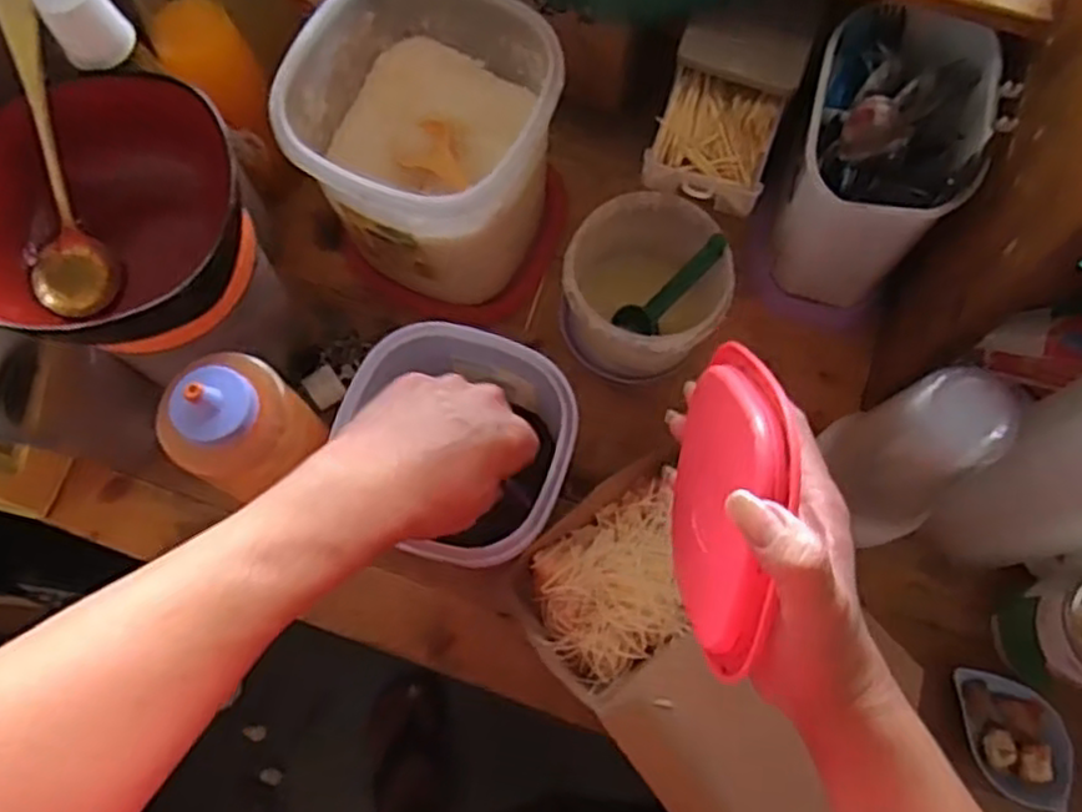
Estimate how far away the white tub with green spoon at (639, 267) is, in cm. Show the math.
Opposite edges: (647, 190), (647, 380)
True span across the view ≈ 14.5 cm
Span in pixels = 380 - 190 = 190 px
Focal length ≈ 850 px
Distance = focal length · true span / span in pixels = 850 · 14.5 / 190 = 64.9 cm
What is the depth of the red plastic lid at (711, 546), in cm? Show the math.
Opposite edges: (752, 353), (718, 675)
True span across the view ≈ 14.5 cm
Span in pixels = √((752 - 718)² + (675 - 353)²) = 324 px
Distance = focal length · true span / span in pixels = 850 · 14.5 / 324 = 38.0 cm
